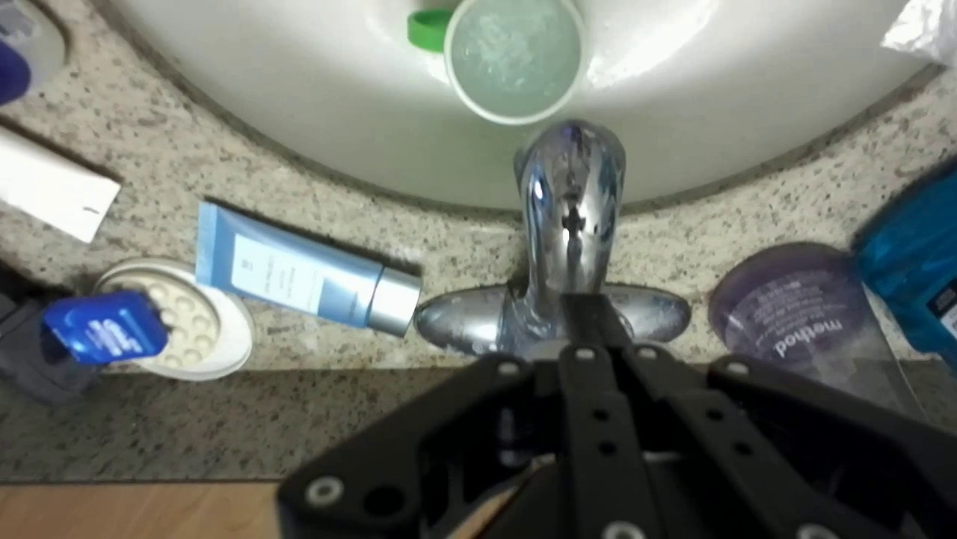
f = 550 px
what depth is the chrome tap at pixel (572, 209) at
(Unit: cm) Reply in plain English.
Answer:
From where the picture was taken, the chrome tap at pixel (572, 209) is about 20.1 cm away.
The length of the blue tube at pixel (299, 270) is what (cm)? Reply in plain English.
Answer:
At its longest, the blue tube at pixel (299, 270) measures roughly 11.9 cm.
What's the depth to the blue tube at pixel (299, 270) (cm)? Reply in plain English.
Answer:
Looking through the camera, the blue tube at pixel (299, 270) is about 28.6 cm away.
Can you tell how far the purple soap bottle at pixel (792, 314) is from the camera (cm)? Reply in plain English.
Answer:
The range from the camera to the purple soap bottle at pixel (792, 314) is 26.8 cm.
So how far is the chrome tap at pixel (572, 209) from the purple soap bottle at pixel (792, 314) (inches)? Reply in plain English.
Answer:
Taking depth into account, the chrome tap at pixel (572, 209) and the purple soap bottle at pixel (792, 314) are 5.6 in apart.
